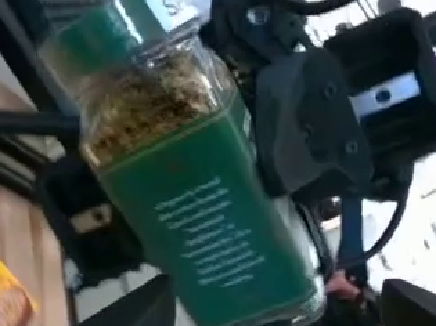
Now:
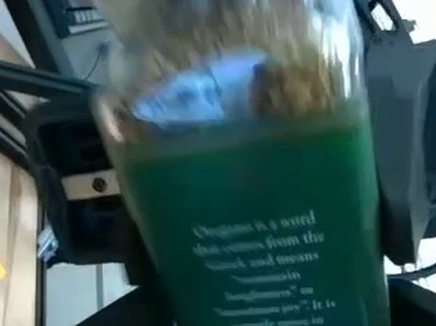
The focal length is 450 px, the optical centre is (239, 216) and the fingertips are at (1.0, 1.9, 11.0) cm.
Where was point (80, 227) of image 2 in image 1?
[94, 251]
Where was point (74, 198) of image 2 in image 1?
[83, 231]
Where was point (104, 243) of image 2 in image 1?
[119, 261]
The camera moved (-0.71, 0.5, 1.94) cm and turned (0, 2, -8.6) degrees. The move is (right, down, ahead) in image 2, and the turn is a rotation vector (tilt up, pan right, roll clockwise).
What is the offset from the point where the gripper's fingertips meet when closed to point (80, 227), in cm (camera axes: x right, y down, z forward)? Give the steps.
In image 1: (94, 251)
Lens distortion: small
With the camera's turn undone = (94, 251) rotated by (0, -2, 8.6) degrees = (73, 228)
Shift in x = 73 - 80 = -7 px, too small to triangulate
Depth: about 17.6 cm
Right of the camera = (x - centre x) * depth / focal length = (80 - 239) * 17.6 / 450 = -6.2 cm
Down from the camera = (y - centre y) * depth / focal length = (227 - 216) * 17.6 / 450 = 0.4 cm
From the fingertips = (right, down, depth) - fingertips = (-6.2, 0.4, 17.6) - (1.0, 1.9, 11.0) = (-7.2, -1.5, 6.6) cm
If I closed now, would that point be between the fingertips? no
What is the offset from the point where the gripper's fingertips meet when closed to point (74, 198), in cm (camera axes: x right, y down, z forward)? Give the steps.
In image 1: (83, 231)
Lens distortion: small
With the camera's turn undone = (83, 231) rotated by (0, -2, 8.6) degrees = (65, 206)
Shift in x = 65 - 74 = -9 px, too small to triangulate
Depth: about 16.8 cm
Right of the camera = (x - centre x) * depth / focal length = (74 - 239) * 16.8 / 450 = -6.2 cm
Down from the camera = (y - centre y) * depth / focal length = (198 - 216) * 16.8 / 450 = -0.7 cm
From the fingertips = (right, down, depth) - fingertips = (-6.2, -0.7, 16.8) - (1.0, 1.9, 11.0) = (-7.2, -2.6, 5.8) cm
If I closed now, would that point be between the fingertips? no
